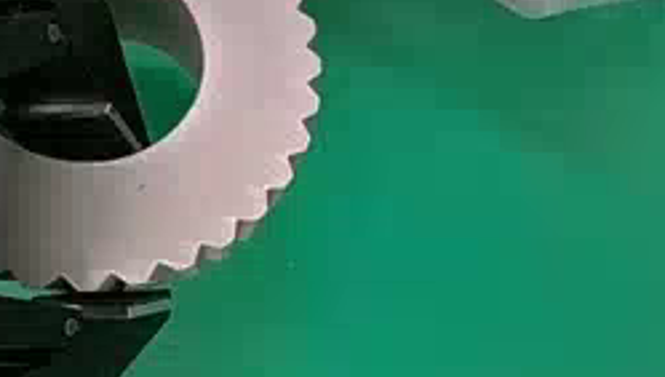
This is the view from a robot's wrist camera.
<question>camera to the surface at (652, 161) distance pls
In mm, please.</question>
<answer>around 374 millimetres</answer>
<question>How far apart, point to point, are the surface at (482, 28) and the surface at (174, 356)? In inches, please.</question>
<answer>around 9.1 inches</answer>
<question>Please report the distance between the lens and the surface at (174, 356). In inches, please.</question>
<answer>around 10.7 inches</answer>
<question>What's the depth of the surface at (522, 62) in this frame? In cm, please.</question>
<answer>around 32.6 centimetres</answer>
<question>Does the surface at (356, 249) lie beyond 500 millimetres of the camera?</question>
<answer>no</answer>
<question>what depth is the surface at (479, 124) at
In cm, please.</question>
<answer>around 31.9 centimetres</answer>
